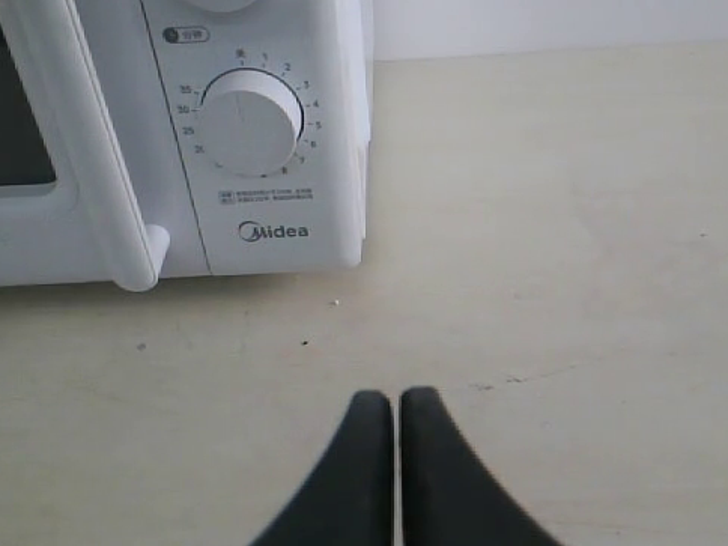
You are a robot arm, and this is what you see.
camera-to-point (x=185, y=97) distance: 33.2 centimetres.
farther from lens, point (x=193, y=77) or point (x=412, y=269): Point (x=412, y=269).
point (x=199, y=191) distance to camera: 36.4 centimetres.
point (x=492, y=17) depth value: 63.0 centimetres.
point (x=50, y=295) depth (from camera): 42.8 centimetres.
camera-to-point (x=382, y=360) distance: 36.7 centimetres.
